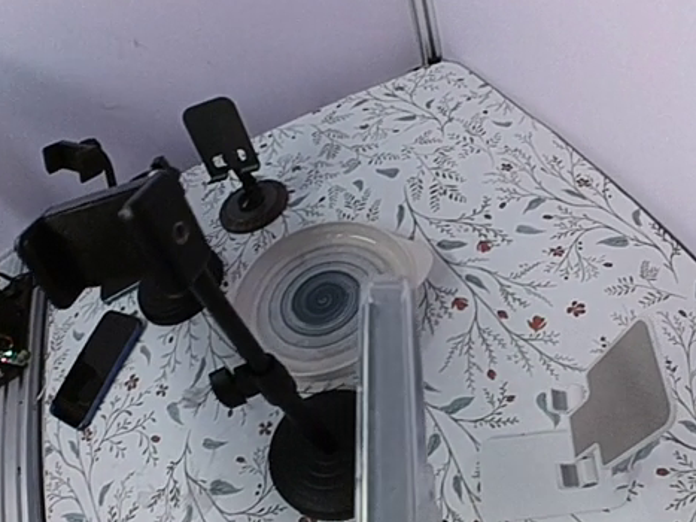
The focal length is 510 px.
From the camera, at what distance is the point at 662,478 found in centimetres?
30.3

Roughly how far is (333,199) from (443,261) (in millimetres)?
175

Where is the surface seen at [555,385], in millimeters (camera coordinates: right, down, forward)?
(168, 101, 381)

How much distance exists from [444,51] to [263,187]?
41.0cm

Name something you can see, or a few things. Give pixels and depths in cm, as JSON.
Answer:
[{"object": "tabletop", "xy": [541, 188], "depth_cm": 53.2}]

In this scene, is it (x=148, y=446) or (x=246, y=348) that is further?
(x=148, y=446)

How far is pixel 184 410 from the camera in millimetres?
464

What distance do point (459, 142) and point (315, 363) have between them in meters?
0.343

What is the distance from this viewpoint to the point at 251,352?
27.3cm

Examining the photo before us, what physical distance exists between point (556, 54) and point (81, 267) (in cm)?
54.0

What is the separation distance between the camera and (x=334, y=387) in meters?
0.439

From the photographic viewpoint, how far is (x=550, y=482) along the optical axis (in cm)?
32.7

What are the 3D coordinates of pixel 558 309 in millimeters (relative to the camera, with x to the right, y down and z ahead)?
(188, 42, 428)

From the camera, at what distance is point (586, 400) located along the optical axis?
0.267 metres

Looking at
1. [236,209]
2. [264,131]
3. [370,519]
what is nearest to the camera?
[370,519]

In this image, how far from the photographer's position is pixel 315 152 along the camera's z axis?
0.690 m

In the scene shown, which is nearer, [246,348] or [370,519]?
[370,519]

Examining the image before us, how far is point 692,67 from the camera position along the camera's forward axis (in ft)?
1.111
